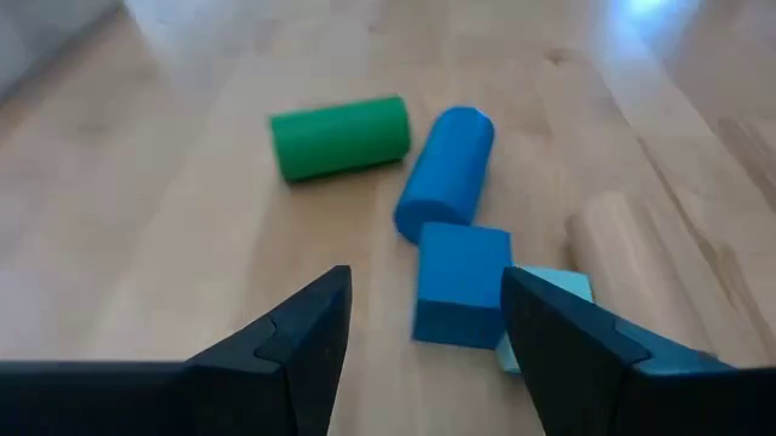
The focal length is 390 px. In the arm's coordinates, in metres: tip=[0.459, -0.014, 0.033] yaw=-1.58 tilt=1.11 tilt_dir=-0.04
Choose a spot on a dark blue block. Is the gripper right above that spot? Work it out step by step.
Dark blue block: pixel (464, 252)
Spot straight below the gripper: (423, 311)
Gap right in the picture ≈ 0.014 m
Gap up in the picture ≈ 0.017 m
Picture right, in the arm's axes = (cos(yaw), sin(yaw)) = (cos(-1.58), sin(-1.58)) = (-0.009, -1.000)
Picture up, in the arm's axes = (-sin(yaw), cos(yaw)) = (1.000, -0.009)
Move = gap right · picture right + gap up · picture up = 0.014 · (-0.009, -1.000) + 0.017 · (1.000, -0.009) = (0.017, -0.014) m
New position = tip + move = (0.459, -0.014) + (0.017, -0.014) = (0.476, -0.028) m
Distance to move = √(0.017² + (-0.014)²) = 0.022 m
Lined up (within 0.02 m)? 0.022 ≥ 0.02, so no
